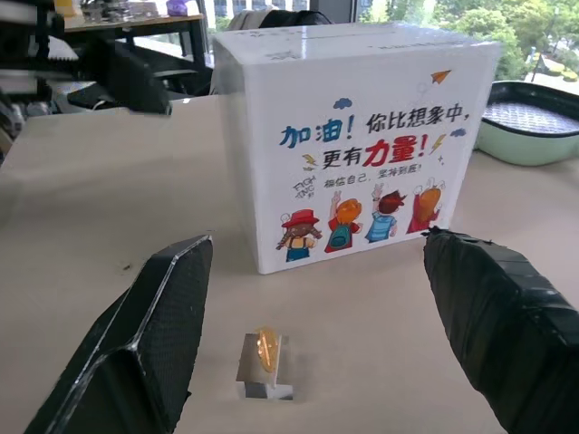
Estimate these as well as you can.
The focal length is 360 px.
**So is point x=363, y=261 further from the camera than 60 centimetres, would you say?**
No

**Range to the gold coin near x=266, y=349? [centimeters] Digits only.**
19.4

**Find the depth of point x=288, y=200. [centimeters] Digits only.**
22.9

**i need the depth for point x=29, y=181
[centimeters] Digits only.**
38.3

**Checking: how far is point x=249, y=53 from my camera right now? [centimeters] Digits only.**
20.7

